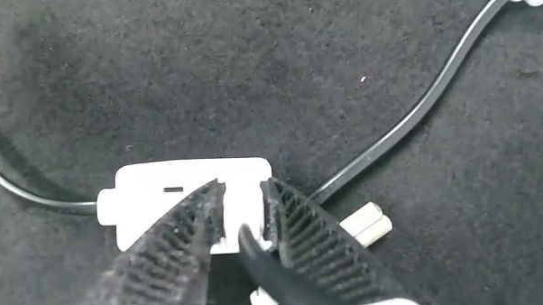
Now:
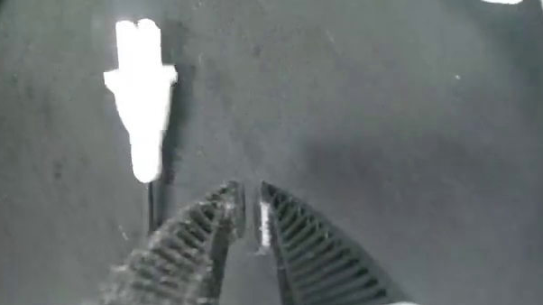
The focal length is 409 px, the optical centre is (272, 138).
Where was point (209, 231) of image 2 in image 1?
on the gripper
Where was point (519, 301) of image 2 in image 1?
out of view
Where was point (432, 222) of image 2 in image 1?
out of view
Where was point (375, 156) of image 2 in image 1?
out of view
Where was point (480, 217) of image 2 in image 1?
out of view
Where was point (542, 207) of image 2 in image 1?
out of view
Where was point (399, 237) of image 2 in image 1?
out of view
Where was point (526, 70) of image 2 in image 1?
out of view
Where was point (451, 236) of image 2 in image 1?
out of view
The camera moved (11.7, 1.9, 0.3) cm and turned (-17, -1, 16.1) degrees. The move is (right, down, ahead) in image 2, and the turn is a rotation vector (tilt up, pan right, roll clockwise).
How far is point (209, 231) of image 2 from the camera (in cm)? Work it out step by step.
Match in image 1: it moves with the camera, so can't triangulate
Estimated depth ≈ 10.9 cm
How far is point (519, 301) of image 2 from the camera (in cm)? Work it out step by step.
Match in image 1: out of view, so can't triangulate
Estimated depth ≈ 16.9 cm
